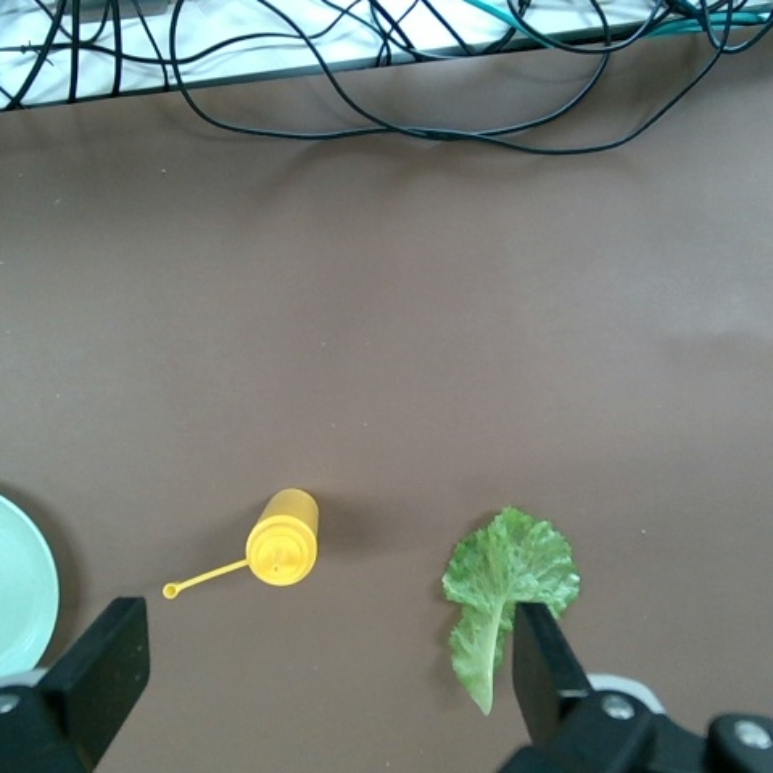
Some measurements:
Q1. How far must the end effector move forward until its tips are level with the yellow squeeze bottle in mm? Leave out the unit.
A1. 242

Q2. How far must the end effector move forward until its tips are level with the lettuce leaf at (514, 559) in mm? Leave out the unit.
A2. 379

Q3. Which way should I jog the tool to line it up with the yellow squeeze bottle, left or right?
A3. left

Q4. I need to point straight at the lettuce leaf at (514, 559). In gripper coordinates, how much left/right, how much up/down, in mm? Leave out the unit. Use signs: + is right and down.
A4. [+137, +138]

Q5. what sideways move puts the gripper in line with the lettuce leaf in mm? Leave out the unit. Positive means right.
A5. +137

